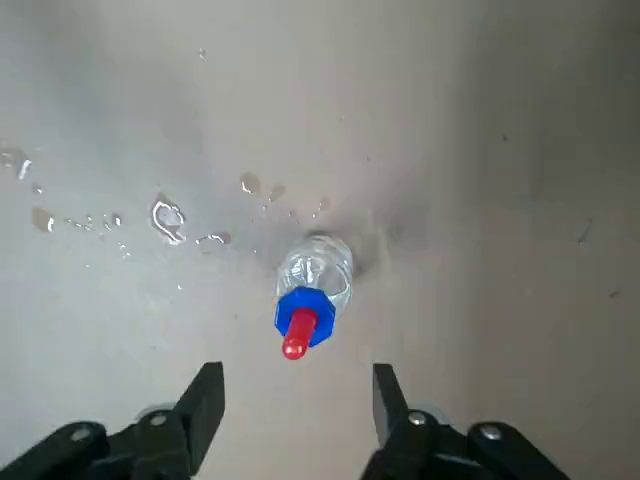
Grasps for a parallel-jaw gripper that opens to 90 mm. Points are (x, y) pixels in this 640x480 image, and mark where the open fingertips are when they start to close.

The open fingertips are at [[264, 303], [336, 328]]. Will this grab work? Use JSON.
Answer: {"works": true}

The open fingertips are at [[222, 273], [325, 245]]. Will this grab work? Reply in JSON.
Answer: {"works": false, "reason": "misses"}

